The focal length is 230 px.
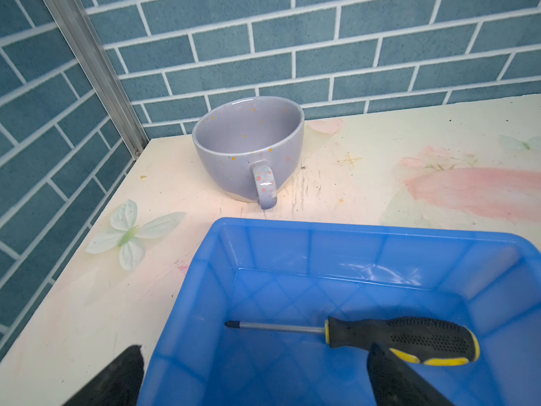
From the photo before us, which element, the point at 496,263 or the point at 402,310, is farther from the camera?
the point at 402,310

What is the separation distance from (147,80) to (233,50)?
0.484 feet

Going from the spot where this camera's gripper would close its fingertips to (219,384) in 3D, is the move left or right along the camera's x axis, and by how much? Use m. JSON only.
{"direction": "left", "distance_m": 0.028}

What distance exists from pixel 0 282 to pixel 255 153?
0.305 metres

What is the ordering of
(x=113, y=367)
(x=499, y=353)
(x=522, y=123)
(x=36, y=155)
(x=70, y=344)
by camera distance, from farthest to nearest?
(x=522, y=123), (x=36, y=155), (x=70, y=344), (x=499, y=353), (x=113, y=367)

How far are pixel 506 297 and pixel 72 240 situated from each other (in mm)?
457

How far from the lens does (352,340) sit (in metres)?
0.151

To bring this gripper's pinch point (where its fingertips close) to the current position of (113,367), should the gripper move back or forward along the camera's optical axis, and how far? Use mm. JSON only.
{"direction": "back", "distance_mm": 19}

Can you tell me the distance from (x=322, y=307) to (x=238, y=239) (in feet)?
0.268

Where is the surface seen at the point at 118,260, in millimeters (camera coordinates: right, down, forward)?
(-165, 58, 233)

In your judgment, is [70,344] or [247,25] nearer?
[70,344]

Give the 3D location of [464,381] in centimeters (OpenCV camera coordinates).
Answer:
(11.6, 10.0, 13.9)

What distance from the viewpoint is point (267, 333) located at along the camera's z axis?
16.7cm

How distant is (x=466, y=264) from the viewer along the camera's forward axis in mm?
156

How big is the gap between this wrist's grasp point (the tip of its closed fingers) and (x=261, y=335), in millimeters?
83

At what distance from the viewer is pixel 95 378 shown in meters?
0.068

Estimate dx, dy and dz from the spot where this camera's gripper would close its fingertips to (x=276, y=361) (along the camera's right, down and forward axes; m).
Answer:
(0.010, 0.049, 0.061)

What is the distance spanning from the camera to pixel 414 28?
1.083 ft

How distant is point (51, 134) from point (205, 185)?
219mm

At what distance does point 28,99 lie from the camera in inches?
10.56

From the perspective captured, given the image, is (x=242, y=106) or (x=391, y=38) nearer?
(x=242, y=106)

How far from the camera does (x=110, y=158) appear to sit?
0.390 meters

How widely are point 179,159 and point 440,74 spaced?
0.421m

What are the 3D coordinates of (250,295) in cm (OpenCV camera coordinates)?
(-1.8, 7.3, 18.7)

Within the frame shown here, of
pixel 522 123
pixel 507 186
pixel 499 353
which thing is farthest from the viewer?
pixel 522 123

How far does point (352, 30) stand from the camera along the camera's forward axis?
0.328 m

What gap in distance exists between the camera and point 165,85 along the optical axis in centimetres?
36.6
